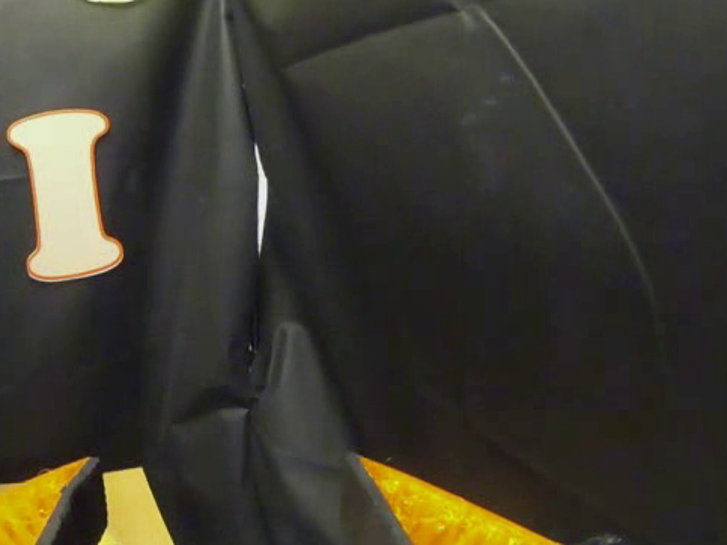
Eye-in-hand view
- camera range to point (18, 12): 20.4 in
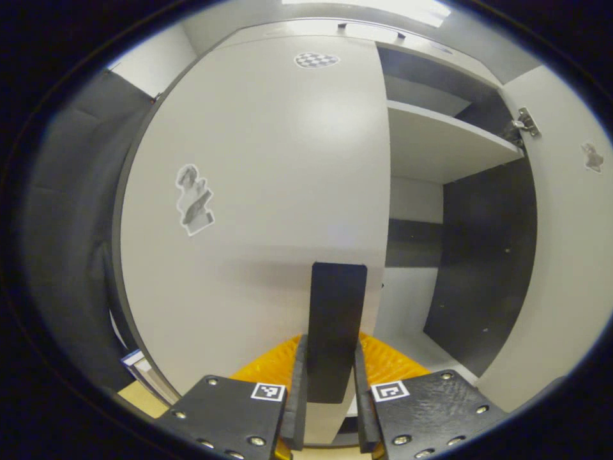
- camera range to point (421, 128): 8.2 in
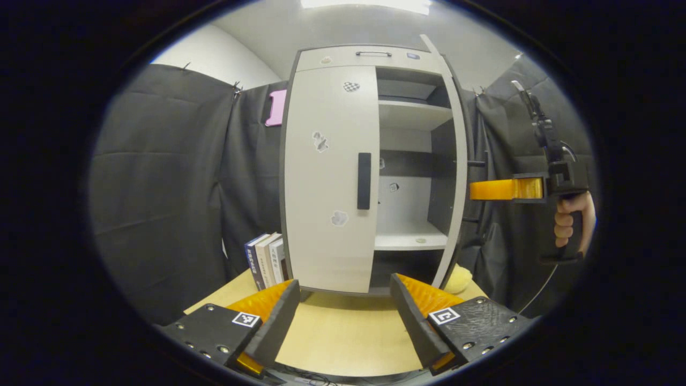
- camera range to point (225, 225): 37.0 in
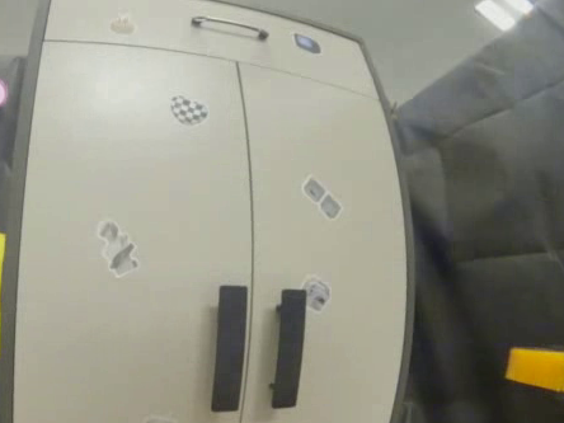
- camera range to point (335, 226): 21.4 in
